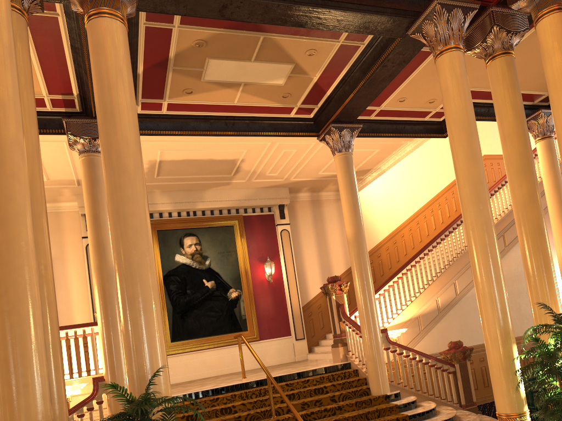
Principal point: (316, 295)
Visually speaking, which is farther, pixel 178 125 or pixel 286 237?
pixel 286 237

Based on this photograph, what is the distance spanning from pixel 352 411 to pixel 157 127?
19.1 feet

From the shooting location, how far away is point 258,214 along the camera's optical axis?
13.2 m

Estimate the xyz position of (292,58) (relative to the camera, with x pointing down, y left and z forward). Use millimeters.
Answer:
(-3453, 424, 6960)

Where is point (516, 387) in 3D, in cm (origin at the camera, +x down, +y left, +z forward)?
(106, -229, 550)

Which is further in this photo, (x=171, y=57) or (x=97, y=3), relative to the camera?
(x=171, y=57)

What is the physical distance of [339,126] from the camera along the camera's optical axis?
862 centimetres

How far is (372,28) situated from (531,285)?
3.85m

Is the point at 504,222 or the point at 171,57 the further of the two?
the point at 504,222

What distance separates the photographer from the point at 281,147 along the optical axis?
1038cm

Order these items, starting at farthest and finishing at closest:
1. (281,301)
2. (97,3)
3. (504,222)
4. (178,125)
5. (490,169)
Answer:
(490,169), (281,301), (504,222), (178,125), (97,3)

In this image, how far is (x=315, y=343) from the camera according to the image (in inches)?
534

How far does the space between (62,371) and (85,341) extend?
27.0ft

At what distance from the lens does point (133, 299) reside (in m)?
4.11

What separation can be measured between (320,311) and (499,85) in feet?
28.0

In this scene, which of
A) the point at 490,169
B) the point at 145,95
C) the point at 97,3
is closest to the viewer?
the point at 97,3

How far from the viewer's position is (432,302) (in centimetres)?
1069

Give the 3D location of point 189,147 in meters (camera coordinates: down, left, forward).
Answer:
(-3.00, 2.65, 9.63)

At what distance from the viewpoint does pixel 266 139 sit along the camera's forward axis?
32.4 feet

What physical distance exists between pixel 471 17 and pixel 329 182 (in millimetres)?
7646

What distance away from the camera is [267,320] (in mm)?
12901

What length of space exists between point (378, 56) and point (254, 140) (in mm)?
3634

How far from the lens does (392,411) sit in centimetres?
805
